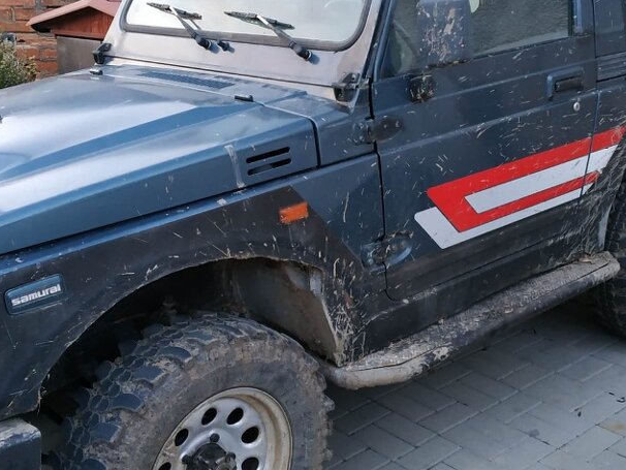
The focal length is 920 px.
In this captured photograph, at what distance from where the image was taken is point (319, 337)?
3172 millimetres

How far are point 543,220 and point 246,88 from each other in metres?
1.40

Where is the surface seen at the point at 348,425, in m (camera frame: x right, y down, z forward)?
(0.16, 0.83, 4.03)

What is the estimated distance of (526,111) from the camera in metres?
3.56

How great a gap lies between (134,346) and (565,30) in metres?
2.16

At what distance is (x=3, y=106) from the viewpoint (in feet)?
11.0

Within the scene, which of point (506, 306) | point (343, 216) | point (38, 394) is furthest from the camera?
point (506, 306)

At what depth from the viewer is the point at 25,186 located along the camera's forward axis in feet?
8.42

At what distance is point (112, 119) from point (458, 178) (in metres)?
1.24

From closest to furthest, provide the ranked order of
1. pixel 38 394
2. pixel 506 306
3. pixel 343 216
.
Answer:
pixel 38 394
pixel 343 216
pixel 506 306

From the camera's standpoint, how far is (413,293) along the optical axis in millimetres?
3395

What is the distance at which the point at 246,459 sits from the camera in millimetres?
3014

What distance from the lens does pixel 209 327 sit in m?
2.83

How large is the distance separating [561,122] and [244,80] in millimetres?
1312

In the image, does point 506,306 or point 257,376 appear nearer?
point 257,376

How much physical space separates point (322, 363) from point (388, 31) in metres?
1.17

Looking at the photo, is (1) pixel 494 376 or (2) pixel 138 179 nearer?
(2) pixel 138 179

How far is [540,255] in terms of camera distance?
391 centimetres

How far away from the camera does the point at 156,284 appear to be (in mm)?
3005

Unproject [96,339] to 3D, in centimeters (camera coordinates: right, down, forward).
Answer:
(-69, 34, 301)

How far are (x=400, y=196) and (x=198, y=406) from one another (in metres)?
1.01

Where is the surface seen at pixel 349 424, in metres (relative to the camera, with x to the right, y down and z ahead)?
(0.16, 0.83, 4.04)

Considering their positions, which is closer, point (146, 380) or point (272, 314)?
point (146, 380)
